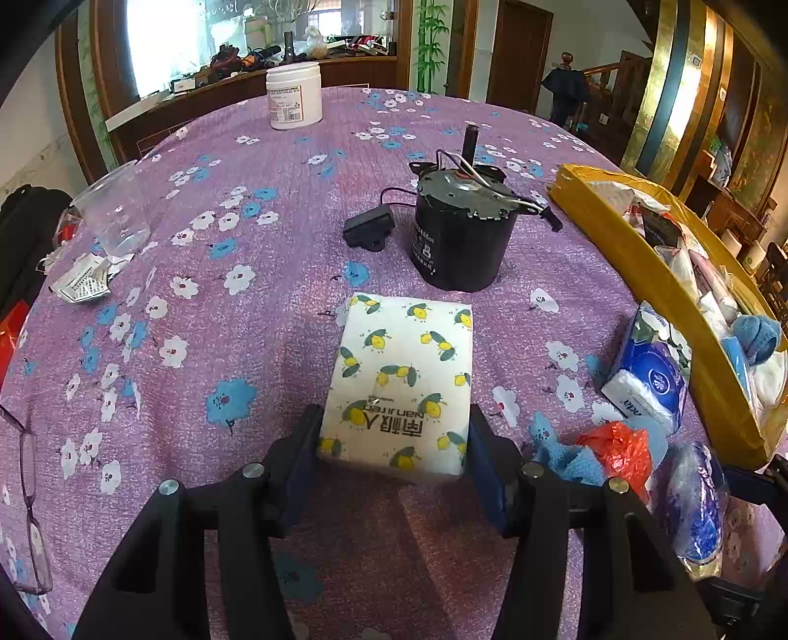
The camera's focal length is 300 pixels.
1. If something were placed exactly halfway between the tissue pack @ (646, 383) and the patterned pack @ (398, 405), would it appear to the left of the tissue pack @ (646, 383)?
Yes.
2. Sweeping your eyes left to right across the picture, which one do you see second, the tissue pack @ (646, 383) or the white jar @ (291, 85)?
The tissue pack.
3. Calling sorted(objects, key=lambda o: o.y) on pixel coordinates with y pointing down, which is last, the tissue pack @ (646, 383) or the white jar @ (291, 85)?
The tissue pack.
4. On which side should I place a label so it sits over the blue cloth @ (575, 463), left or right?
Right.
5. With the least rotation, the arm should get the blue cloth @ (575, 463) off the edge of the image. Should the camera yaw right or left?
Left.
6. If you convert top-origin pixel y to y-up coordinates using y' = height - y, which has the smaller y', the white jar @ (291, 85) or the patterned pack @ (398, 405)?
The patterned pack.
